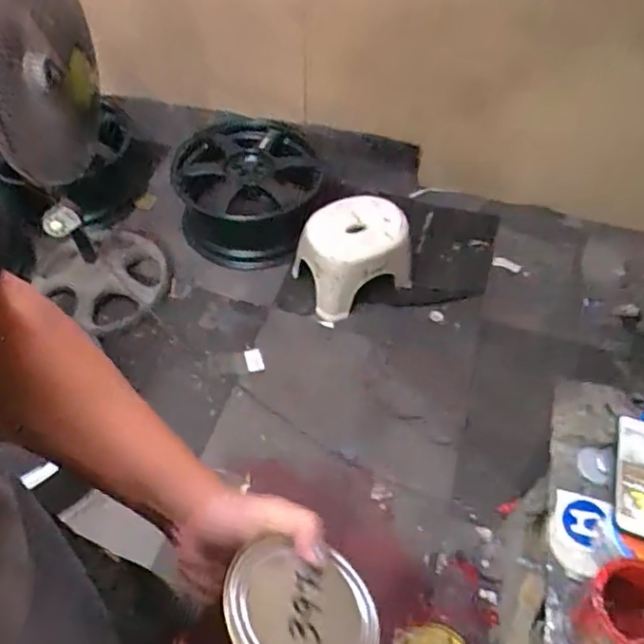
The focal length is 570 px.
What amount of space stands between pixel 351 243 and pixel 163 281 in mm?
636

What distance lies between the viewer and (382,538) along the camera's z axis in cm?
133.9

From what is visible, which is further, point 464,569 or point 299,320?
point 299,320

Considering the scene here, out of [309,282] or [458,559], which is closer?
[458,559]

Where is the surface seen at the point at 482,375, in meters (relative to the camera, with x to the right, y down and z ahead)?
(0.466, 0.156, 1.652)

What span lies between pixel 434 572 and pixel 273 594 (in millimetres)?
1044

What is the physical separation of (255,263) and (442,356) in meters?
0.656

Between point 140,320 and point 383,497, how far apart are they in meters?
0.822

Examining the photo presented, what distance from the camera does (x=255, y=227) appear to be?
5.988 feet

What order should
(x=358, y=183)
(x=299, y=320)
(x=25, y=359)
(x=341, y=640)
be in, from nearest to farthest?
(x=341, y=640), (x=25, y=359), (x=299, y=320), (x=358, y=183)

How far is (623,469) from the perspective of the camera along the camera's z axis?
2.400ft

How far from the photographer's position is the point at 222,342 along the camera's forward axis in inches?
69.54

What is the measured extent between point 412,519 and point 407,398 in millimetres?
345

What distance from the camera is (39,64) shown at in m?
1.123

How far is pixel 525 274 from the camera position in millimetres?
1922

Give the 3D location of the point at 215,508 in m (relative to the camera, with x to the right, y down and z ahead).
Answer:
(-0.078, 0.136, 0.415)

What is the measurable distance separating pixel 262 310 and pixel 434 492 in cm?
74.6

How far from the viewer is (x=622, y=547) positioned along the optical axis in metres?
0.693

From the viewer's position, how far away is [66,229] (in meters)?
1.476

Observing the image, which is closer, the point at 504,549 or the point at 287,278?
the point at 504,549

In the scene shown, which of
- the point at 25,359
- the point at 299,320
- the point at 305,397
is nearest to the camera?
the point at 25,359

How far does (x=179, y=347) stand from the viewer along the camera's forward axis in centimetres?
165.7

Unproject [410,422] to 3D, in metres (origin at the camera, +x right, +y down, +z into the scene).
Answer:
(0.242, 0.273, 1.545)
